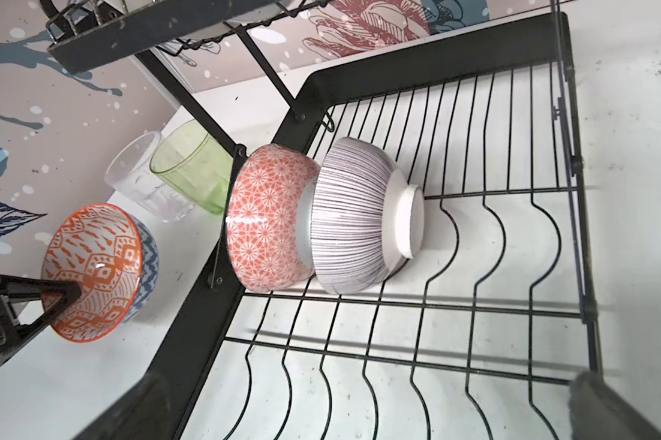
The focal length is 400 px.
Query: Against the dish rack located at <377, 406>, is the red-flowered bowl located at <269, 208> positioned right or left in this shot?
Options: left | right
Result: left
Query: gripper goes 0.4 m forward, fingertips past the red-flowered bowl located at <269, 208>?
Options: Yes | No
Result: Yes
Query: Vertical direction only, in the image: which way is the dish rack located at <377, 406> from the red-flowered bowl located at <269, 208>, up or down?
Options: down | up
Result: down
